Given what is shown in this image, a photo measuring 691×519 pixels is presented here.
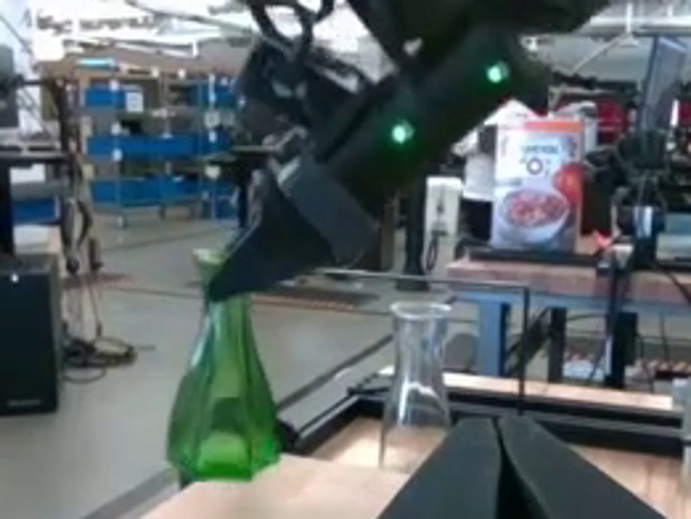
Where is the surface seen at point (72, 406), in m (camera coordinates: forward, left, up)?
(3.659, 1.125, -0.616)

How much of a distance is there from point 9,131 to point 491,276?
3423mm

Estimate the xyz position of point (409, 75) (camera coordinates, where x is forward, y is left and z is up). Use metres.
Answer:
(0.450, -0.034, 0.095)

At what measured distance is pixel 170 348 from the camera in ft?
14.979

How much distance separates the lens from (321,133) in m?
0.460

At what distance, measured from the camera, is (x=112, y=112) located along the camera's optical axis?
5445 mm

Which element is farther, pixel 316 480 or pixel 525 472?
pixel 316 480

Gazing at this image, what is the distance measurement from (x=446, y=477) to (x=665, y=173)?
207.7 centimetres

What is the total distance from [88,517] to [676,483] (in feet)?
7.476

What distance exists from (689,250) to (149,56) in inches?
166.20

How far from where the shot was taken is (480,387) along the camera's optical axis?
87.1cm

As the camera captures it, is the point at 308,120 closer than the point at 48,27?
Yes

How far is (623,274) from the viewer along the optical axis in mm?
1767

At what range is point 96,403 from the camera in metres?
3.697

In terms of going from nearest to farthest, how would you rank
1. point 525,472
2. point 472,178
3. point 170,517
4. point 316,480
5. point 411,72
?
point 525,472 < point 411,72 < point 170,517 < point 316,480 < point 472,178

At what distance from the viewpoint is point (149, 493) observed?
9.121ft

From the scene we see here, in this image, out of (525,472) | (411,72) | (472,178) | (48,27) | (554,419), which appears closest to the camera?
(525,472)

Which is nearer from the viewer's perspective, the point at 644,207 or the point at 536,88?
the point at 536,88

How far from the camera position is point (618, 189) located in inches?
77.43

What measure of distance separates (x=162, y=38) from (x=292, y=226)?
530.5 cm

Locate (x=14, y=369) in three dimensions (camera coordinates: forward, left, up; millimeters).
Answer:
(3623, 1343, -455)

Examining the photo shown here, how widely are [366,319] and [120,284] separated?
1.597 metres

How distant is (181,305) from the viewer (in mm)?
5340
